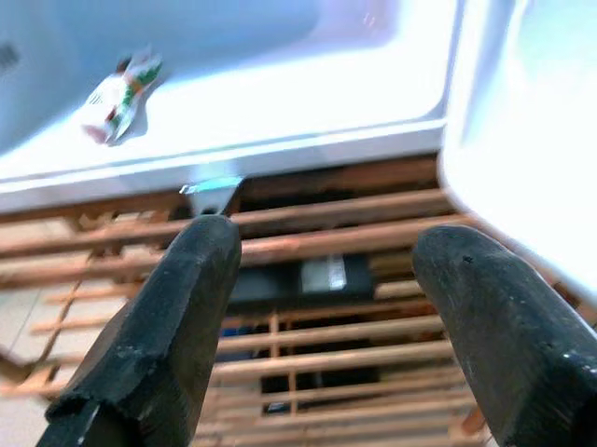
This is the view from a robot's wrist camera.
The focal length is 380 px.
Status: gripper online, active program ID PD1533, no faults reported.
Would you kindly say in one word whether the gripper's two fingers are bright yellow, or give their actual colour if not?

Black

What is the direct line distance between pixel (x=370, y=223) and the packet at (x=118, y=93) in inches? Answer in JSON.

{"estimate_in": 9.2}

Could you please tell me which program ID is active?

PD1533

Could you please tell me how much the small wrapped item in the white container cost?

I'm sorry, but the photo doesn't show what it cost.

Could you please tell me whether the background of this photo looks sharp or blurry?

It looks blurry.

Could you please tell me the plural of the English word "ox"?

Oxen

